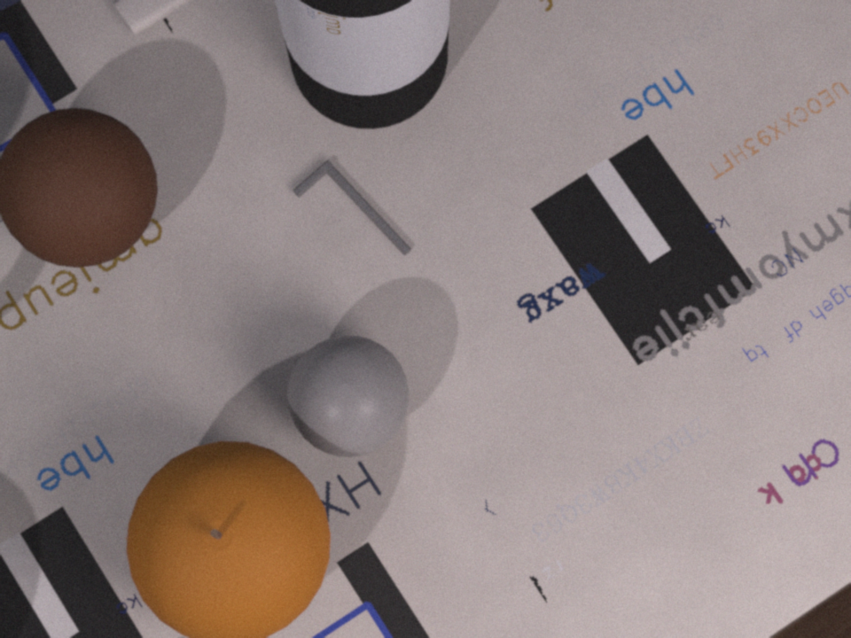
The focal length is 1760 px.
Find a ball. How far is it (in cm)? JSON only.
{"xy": [76, 187], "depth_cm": 59.9}
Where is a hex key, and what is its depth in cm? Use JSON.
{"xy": [355, 198], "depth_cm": 65.2}
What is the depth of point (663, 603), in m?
0.626
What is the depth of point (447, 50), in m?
0.648
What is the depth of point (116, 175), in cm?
60.5
